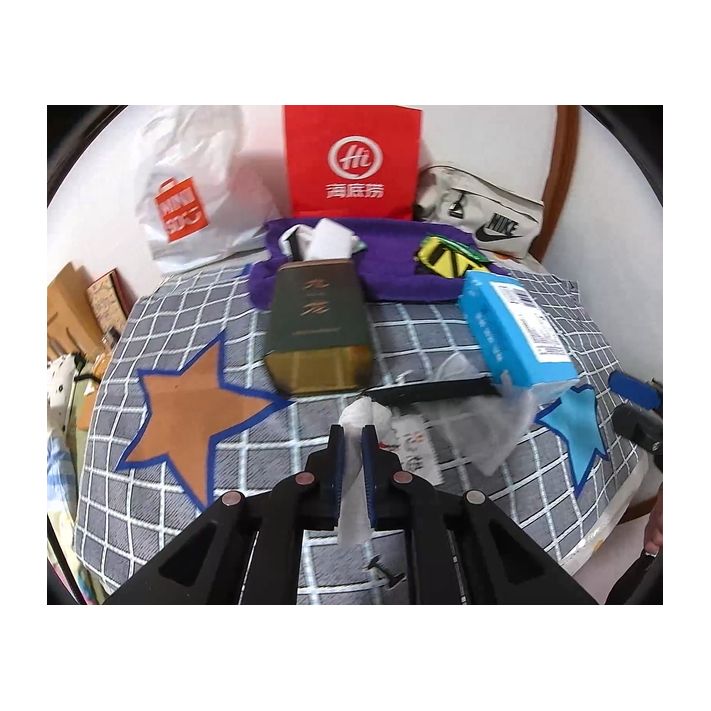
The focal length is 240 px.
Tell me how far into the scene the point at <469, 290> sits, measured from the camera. About 24.0 cm from the camera.
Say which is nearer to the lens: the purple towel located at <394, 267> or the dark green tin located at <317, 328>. The dark green tin, I think.
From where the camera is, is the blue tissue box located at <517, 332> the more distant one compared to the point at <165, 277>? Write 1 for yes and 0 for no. 0
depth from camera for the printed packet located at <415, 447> Approximately 17.6 cm.
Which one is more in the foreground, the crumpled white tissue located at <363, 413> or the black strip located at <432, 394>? The crumpled white tissue, it seems.
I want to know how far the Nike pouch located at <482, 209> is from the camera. Close to 33.4 cm.
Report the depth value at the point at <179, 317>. Close to 25.4 cm.
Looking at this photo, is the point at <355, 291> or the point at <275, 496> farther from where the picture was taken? The point at <355, 291> sits farther back.
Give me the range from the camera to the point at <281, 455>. Depth: 16.8 cm.
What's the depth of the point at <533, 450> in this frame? The camera is 16.8 cm from the point at <533, 450>.
